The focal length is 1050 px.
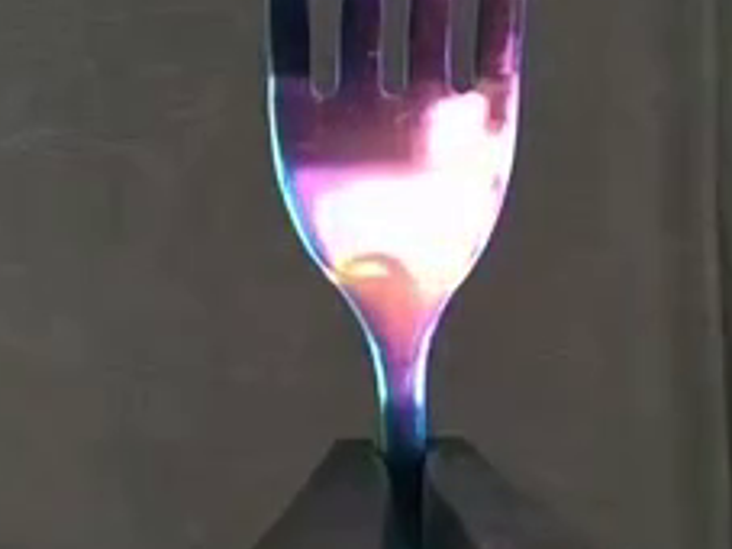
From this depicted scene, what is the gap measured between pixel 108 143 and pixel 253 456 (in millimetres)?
47

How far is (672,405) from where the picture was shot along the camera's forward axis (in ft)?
0.483

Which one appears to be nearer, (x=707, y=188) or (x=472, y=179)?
(x=472, y=179)

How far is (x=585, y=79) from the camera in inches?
5.53

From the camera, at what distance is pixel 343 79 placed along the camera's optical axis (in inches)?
4.13

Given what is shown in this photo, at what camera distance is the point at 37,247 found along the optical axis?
0.453ft

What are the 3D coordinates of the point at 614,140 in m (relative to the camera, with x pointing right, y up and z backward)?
(0.033, 0.018, -0.142)

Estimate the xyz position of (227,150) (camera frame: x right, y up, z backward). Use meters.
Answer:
(-0.019, 0.016, -0.139)

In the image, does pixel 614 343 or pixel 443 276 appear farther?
pixel 614 343

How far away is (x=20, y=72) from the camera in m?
0.135

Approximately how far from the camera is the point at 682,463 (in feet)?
0.487

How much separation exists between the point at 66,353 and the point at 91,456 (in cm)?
1.5

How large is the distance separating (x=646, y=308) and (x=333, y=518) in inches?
2.96

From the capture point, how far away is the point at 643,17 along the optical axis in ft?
0.460

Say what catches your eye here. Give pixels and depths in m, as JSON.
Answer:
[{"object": "fork", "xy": [391, 153], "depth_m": 0.105}]

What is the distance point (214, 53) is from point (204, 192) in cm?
1.8

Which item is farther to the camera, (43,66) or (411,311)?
(43,66)

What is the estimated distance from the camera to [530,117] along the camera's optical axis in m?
0.140
